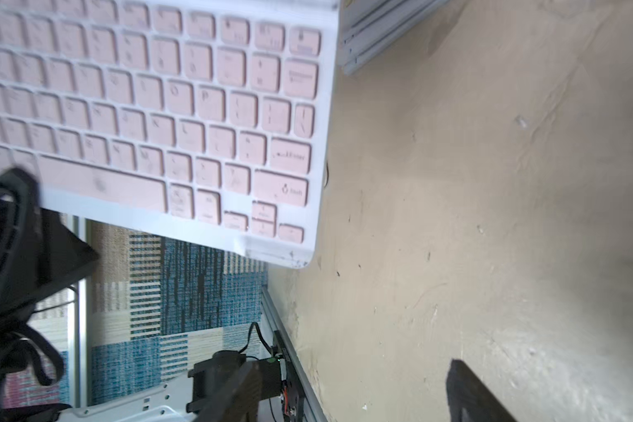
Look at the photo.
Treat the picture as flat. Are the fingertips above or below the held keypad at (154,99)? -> In the picture, the fingertips are below the held keypad at (154,99).
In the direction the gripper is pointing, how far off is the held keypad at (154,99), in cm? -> 9.8 cm ahead.
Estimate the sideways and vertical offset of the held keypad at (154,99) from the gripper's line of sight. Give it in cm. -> 10.9 cm left and 7.4 cm up.
